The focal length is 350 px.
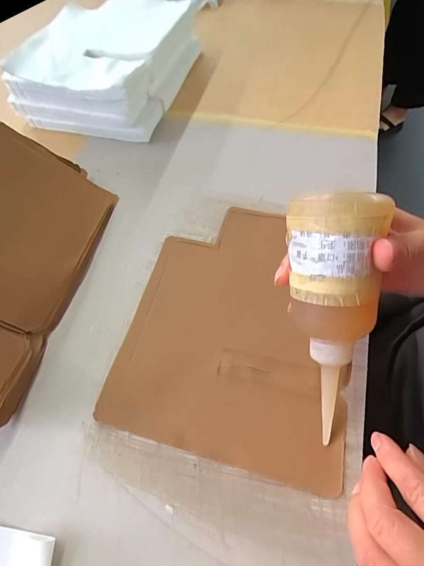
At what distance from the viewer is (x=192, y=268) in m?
0.35

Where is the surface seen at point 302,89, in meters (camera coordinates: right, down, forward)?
(0.200, -0.428, 0.776)

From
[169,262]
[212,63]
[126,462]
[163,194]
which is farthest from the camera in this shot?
[212,63]

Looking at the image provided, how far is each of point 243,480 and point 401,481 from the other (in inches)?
4.12

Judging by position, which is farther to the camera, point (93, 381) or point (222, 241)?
point (222, 241)

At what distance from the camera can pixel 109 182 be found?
419 millimetres

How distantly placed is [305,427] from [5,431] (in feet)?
0.79

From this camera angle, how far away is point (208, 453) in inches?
10.60

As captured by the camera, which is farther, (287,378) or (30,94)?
(30,94)

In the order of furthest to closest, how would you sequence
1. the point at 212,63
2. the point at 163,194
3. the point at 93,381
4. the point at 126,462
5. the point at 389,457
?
1. the point at 212,63
2. the point at 163,194
3. the point at 93,381
4. the point at 126,462
5. the point at 389,457

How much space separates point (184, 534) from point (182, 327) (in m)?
0.15

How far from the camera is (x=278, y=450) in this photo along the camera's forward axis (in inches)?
10.54

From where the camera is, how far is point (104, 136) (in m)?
0.46

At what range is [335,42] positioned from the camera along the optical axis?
0.68m

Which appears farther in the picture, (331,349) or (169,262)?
(169,262)

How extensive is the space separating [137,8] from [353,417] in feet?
2.02

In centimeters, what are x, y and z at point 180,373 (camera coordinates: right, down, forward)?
(-2.7, 7.7, 30.0)

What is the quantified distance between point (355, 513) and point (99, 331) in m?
0.24

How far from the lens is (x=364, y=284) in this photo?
0.710 feet

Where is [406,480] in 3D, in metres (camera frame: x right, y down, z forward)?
(0.114, 0.116, 0.209)

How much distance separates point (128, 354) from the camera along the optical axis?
0.31 metres

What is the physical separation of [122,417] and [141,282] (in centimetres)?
12.7

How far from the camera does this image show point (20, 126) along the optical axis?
474 millimetres
